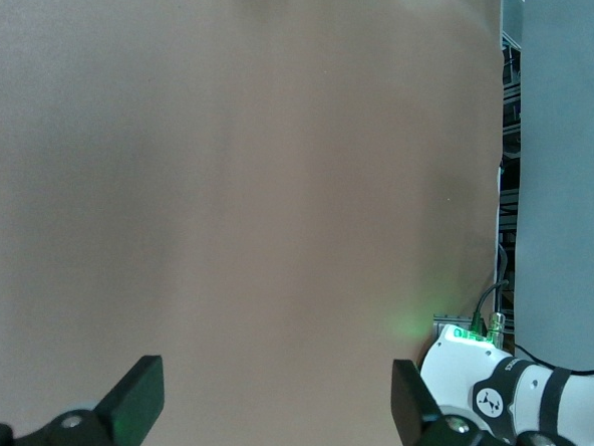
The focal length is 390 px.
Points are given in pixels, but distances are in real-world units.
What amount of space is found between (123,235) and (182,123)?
135 mm

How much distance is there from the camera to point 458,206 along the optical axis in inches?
28.41

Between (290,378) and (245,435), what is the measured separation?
8.2 cm

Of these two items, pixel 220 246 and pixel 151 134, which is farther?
pixel 220 246

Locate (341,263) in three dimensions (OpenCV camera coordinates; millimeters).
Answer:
(62, 57, 540)

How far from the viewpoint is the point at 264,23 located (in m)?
0.498

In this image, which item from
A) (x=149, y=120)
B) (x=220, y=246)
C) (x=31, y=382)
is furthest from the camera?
(x=220, y=246)

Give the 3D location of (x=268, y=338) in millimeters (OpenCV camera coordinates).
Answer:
(-34, 138, 463)

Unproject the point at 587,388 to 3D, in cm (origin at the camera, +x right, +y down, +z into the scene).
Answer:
(36.0, 20.5, 46.7)

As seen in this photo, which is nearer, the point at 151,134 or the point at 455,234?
the point at 151,134

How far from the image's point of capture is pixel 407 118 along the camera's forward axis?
2.147ft

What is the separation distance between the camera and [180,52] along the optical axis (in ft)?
1.407

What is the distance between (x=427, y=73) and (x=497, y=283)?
1.399 ft

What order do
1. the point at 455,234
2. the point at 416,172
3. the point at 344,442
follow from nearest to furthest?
the point at 344,442
the point at 416,172
the point at 455,234

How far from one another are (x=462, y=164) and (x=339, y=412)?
502mm

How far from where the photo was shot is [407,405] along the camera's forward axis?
126 millimetres

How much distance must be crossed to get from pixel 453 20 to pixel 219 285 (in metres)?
0.692

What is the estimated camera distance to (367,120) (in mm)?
595

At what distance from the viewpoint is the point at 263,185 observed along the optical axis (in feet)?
1.563

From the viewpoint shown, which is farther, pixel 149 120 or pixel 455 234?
pixel 455 234

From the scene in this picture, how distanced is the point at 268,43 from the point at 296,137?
0.400 ft

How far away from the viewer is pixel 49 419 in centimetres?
33.1

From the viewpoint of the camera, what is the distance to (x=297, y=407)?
1.572 ft
